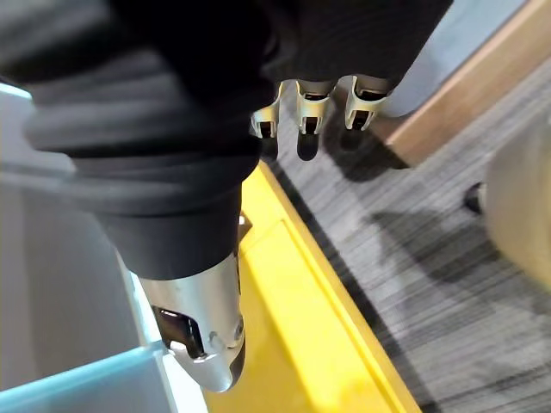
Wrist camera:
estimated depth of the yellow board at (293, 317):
48.2 centimetres
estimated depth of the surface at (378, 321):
60.0 centimetres
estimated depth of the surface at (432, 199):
54.4 centimetres
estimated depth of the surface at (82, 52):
4.0 centimetres
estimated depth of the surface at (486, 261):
48.6 centimetres
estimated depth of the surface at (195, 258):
6.1 centimetres
